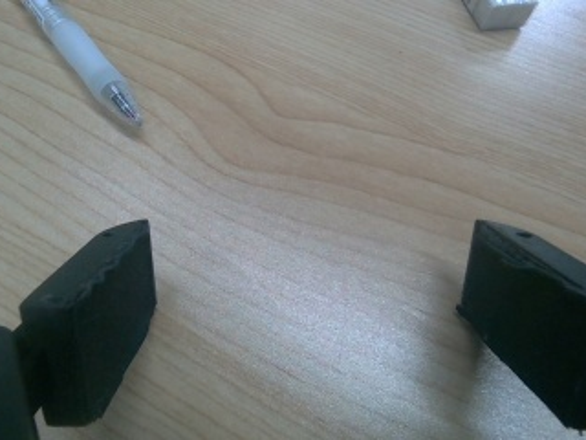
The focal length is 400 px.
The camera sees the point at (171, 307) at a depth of 0.106 meters.
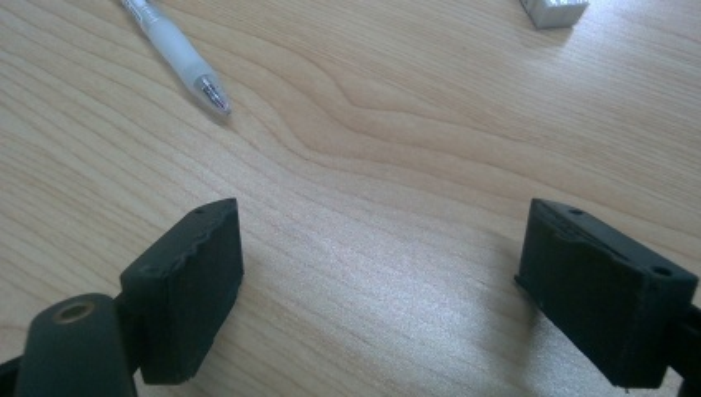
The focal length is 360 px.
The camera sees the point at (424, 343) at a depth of 0.099 meters.
